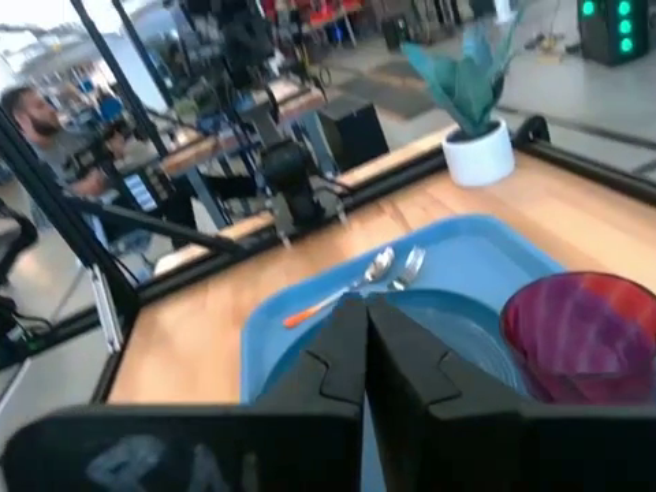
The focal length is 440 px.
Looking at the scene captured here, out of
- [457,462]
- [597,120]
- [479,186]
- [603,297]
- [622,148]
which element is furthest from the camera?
[597,120]

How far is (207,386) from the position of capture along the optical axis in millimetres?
538

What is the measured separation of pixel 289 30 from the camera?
0.662m

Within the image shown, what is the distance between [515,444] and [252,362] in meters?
0.498

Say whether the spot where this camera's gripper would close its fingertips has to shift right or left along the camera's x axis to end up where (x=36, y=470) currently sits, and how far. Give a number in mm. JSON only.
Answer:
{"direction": "left", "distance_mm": 32}

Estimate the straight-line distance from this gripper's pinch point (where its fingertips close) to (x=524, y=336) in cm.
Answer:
21.8

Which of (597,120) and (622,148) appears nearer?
(622,148)

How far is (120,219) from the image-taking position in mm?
758

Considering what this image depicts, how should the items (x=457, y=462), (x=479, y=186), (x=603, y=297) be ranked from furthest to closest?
(x=479, y=186), (x=603, y=297), (x=457, y=462)

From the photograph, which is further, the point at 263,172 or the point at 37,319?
the point at 37,319

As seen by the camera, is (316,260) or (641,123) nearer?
(316,260)

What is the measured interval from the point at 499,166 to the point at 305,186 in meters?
0.317

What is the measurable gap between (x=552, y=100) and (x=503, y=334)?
11.467 ft

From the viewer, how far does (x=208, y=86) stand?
0.641m

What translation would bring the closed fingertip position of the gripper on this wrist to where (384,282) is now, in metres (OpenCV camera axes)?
(0.064, 0.027, 0.462)

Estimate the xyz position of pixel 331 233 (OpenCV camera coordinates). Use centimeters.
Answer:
(0.5, -2.2, 77.0)

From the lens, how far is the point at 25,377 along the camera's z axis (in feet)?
8.682

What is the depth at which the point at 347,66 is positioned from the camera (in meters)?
5.261

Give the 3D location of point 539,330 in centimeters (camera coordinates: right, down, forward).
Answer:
(13.9, 5.5, 29.5)

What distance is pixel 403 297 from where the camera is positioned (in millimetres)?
496

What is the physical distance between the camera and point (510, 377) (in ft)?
1.186

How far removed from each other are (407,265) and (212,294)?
34.5 centimetres

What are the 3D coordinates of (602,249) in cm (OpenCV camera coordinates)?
(28.9, 0.4, 47.4)

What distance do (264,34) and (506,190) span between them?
16.25 inches

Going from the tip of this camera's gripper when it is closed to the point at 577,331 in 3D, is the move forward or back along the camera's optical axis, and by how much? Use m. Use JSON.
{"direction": "forward", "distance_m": 0.186}

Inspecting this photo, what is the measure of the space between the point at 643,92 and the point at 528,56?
1778mm

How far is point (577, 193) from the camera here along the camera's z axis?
579mm
